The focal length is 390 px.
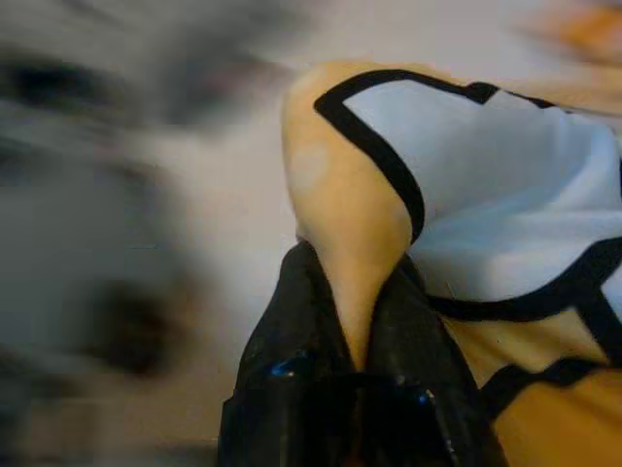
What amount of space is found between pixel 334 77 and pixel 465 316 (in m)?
0.064

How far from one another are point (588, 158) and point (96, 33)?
1.009 metres

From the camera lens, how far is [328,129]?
0.076 metres

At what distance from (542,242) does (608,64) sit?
10.50 inches

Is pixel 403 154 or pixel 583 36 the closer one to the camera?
pixel 403 154

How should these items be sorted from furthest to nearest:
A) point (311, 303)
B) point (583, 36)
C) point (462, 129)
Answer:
point (583, 36) → point (462, 129) → point (311, 303)

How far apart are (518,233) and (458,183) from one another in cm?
2.3

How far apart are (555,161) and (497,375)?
55mm

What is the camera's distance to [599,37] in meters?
0.299

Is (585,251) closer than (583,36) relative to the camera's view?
Yes

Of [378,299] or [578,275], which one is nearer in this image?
[378,299]

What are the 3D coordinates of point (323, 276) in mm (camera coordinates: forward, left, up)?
(67, -3, -7)

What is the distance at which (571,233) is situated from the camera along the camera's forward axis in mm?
94

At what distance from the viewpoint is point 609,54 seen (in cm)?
28.0

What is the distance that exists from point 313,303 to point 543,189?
73mm

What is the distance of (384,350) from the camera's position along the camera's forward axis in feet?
0.194

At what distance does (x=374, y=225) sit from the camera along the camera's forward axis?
0.212ft

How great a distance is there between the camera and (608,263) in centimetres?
8.8

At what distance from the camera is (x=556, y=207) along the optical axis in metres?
0.098

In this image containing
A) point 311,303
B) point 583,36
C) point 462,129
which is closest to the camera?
point 311,303

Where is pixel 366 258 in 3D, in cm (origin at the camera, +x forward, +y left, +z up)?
(6.4, -1.0, -0.4)

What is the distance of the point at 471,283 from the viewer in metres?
0.093

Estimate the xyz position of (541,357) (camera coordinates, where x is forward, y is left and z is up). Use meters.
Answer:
(0.088, -0.053, -0.028)
